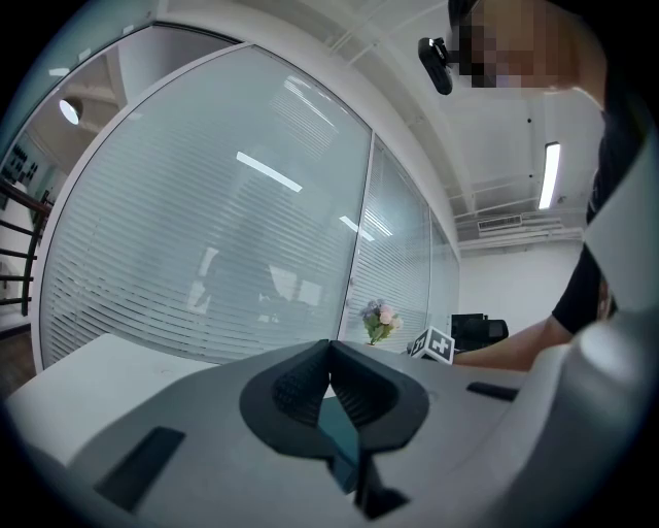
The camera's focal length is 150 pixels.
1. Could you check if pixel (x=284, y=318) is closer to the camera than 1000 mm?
yes
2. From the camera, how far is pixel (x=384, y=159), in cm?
107.7 cm from the camera.
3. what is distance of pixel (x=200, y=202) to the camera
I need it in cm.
Somewhere near 36.4 cm.
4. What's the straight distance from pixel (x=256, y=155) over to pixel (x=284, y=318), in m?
It comes to 0.602 m.
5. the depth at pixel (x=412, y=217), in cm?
I'd estimate 126.7 cm.
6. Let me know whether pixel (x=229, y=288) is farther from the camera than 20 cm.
yes
